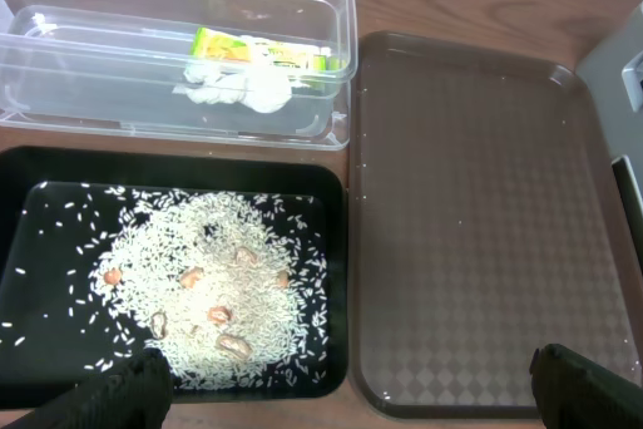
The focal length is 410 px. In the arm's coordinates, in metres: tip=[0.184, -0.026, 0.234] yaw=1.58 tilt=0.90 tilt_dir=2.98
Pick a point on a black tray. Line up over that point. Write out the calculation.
Black tray: pixel (21, 167)
Going straight down, the gripper lands at: (282, 393)
Gap right in the picture ≈ -0.220 m
Gap up in the picture ≈ 0.162 m
Picture right, in the arm's axes = (cos(yaw), sin(yaw)) = (cos(1.58), sin(1.58)) = (-0.009, 1.000)
Picture up, in the arm's axes = (-sin(yaw), cos(yaw)) = (-1.000, -0.009)
Move = gap right × picture right + gap up × picture up = -0.220 × (-0.009, 1.000) + 0.162 × (-1.000, -0.009) = (-0.160, -0.221) m
Target = tip + move = (0.184, -0.026) + (-0.160, -0.221) = (0.024, -0.247) m
Length of the move = √((-0.160)² + (-0.221)²) = 0.273 m
Lined up already (within 0.02 m)? 0.273 ≥ 0.02, so no
